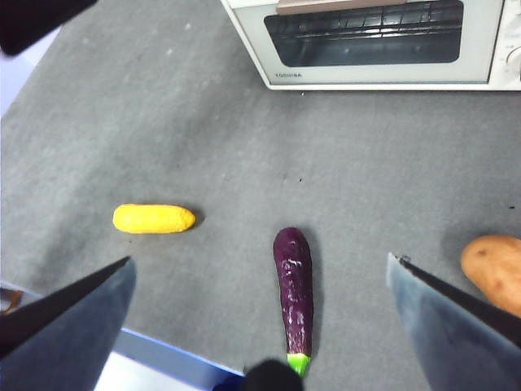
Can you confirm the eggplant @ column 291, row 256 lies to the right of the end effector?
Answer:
yes
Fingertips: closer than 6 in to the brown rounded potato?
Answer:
no
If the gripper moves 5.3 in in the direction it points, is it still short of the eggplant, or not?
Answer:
yes
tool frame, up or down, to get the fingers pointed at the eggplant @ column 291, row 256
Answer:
down
